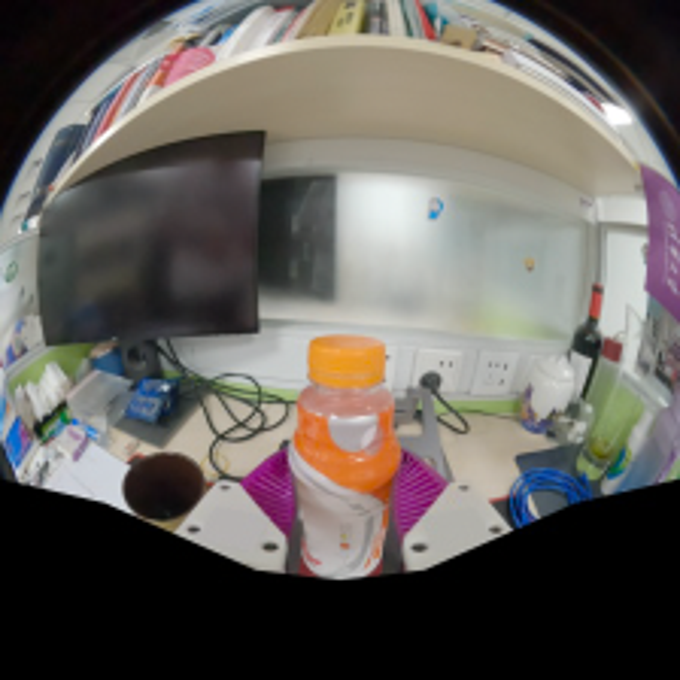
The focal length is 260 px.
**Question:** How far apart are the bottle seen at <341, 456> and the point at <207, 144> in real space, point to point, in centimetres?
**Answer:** 42.4 cm

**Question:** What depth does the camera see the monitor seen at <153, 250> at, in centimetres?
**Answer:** 31.0 cm

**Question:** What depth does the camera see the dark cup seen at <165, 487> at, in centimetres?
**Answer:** 19.7 cm

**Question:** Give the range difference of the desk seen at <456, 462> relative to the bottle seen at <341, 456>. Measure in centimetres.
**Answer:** 24.0 cm

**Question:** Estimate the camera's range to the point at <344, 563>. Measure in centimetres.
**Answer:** 11.0 cm

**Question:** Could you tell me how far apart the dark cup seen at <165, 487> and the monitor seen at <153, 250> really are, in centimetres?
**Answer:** 32.8 cm

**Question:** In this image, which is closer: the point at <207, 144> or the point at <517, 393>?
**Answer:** the point at <207, 144>

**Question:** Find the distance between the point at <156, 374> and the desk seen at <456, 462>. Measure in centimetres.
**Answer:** 57.7 cm

